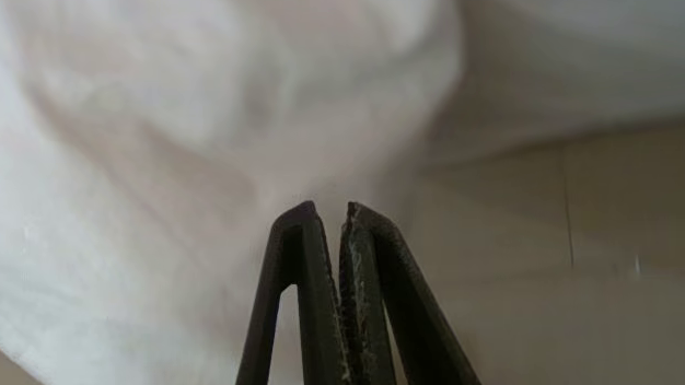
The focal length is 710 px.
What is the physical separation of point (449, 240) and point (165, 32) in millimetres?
616

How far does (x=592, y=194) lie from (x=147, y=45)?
1.961 ft

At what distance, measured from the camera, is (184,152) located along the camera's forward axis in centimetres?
21.8

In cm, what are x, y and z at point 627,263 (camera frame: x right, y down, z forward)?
(27.3, 7.0, 70.3)

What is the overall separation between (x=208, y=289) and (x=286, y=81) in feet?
0.224

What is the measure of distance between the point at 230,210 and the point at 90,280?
0.048 metres

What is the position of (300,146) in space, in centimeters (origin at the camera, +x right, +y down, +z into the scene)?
(-1.4, -1.4, 22.9)

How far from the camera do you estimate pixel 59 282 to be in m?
0.210

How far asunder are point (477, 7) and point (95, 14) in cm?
15.9

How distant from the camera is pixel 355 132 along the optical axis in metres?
0.236

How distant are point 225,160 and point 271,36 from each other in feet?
0.131

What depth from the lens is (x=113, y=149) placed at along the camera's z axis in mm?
215

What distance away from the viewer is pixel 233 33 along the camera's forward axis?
0.215m

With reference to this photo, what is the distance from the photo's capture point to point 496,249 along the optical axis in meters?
0.770

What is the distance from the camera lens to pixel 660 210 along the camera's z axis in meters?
0.694

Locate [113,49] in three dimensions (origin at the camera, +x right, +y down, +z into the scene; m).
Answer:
(-0.071, -0.044, 0.218)

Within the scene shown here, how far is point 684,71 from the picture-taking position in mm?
348

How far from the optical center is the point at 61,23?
0.220 m
